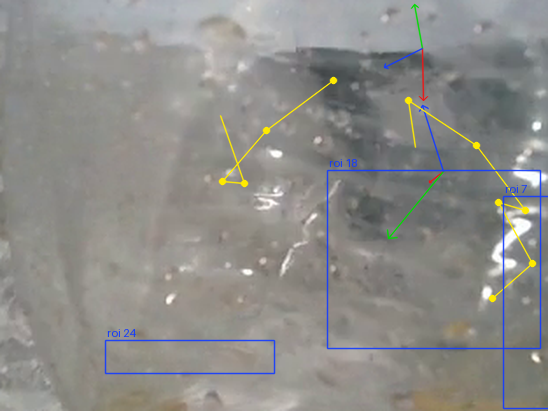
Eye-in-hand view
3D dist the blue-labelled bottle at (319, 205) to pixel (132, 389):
2.4 cm.
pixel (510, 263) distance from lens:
6.5 cm.
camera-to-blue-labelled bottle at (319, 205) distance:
6.1 cm.
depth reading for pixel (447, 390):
6.2 cm.
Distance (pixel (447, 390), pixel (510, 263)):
1.3 cm.
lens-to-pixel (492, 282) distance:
6.4 cm.
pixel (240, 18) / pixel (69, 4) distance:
1.9 cm.
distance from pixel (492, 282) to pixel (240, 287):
2.3 cm.
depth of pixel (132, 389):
6.3 cm.
